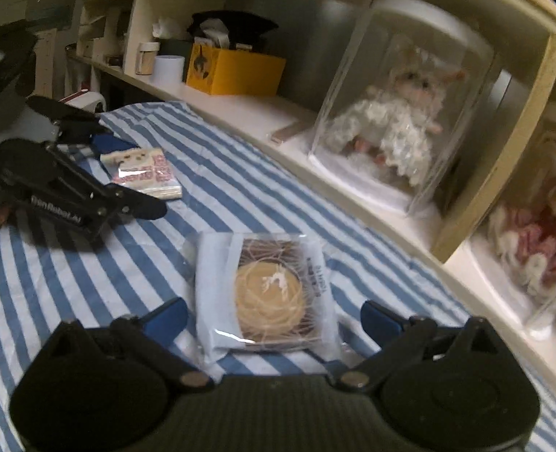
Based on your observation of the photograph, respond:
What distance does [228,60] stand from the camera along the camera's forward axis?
0.402 m

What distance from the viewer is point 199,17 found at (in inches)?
18.22

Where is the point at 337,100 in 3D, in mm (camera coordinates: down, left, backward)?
(-141, -66, -273)

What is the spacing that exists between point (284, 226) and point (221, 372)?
0.122 metres

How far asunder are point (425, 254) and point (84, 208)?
27.0 centimetres

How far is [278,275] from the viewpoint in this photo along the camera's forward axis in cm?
15.0

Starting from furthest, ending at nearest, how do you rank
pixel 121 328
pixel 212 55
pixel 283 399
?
pixel 212 55, pixel 121 328, pixel 283 399

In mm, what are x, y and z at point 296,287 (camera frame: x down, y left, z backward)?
(34, -10, -147)

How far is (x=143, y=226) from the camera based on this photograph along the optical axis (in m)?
0.180

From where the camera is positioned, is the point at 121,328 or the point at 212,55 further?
the point at 212,55

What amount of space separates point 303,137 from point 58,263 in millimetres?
319

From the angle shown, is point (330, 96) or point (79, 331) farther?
point (330, 96)

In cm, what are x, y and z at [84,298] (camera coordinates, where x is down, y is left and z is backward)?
(4.3, 11.8, -12.9)

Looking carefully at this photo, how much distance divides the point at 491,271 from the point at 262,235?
255 mm

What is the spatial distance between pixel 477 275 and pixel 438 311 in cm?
8.9

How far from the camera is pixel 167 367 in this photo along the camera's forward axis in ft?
0.190

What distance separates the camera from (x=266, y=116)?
1.298 ft

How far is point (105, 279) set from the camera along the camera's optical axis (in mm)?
143

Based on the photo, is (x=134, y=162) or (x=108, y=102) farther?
(x=108, y=102)

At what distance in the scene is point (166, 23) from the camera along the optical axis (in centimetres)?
43.1

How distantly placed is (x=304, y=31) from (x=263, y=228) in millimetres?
540

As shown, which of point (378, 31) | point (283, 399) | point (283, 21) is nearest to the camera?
point (283, 399)

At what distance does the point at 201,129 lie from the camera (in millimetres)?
302
